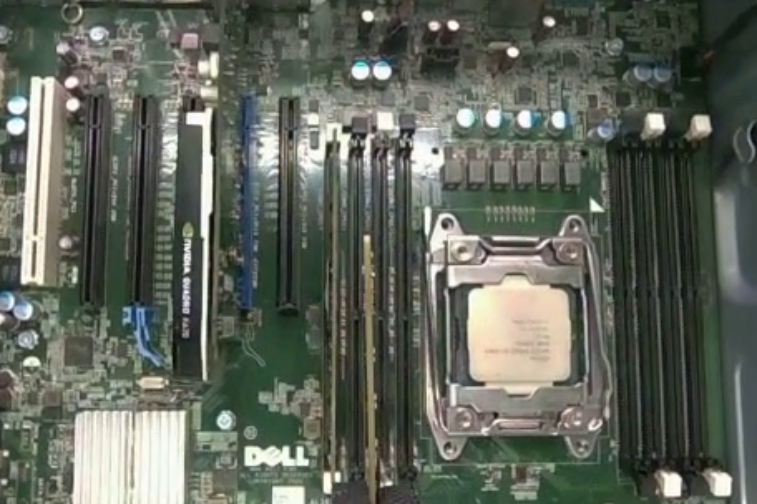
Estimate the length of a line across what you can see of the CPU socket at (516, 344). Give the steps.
Physical span ≈ 8.3 cm
Edges: (514, 235), (518, 434)
Span in the image = √((518 - 514)² + (434 - 235)²) = 199 px
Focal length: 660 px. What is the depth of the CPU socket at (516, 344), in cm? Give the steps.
Depth = focal length × physical span / span in the image = 660 × 8.3 / 199 = 27.5 cm
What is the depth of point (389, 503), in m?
0.147
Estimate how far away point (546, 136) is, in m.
0.288
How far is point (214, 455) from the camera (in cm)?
27.0
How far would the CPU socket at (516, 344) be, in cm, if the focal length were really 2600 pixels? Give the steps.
Depth = focal length × physical span / span in the image = 2600 × 8.3 / 199 = 108.4 cm
